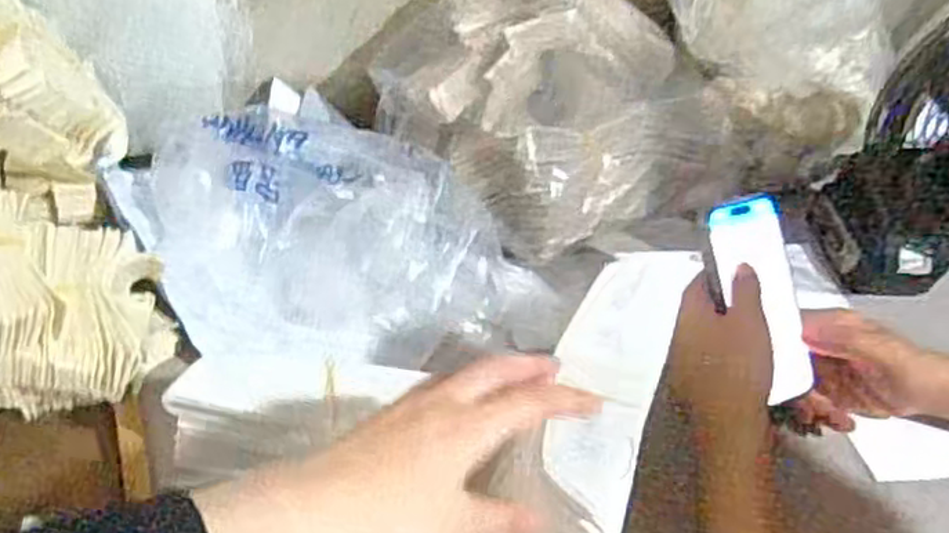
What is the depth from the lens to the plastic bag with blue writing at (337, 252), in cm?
68.3
